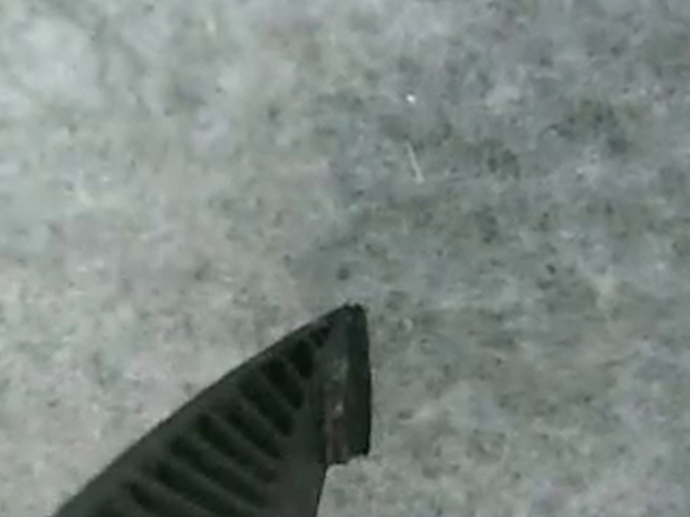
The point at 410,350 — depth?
12.8 centimetres.
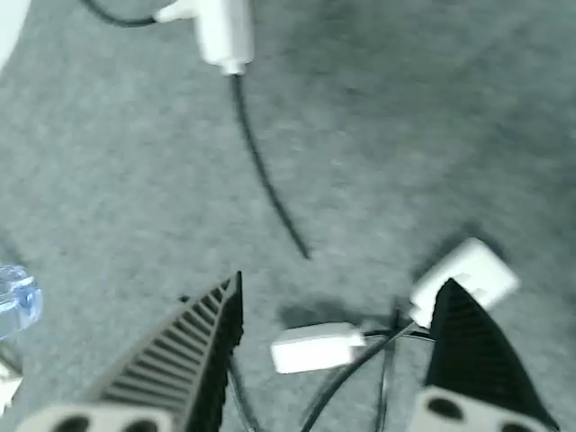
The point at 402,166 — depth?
25.1 centimetres.
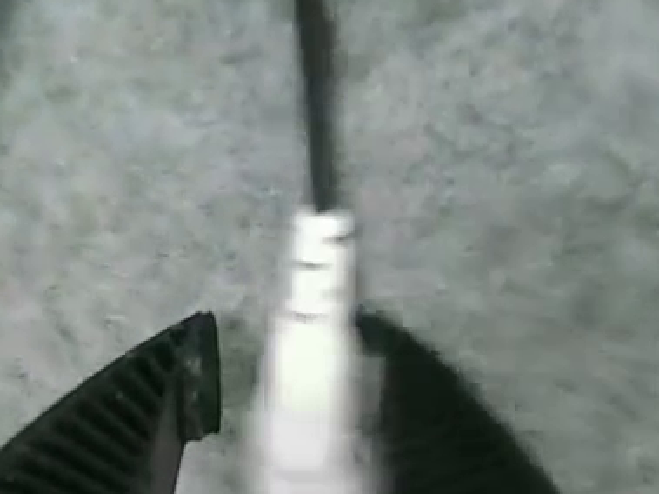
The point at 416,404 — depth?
10.4 centimetres.
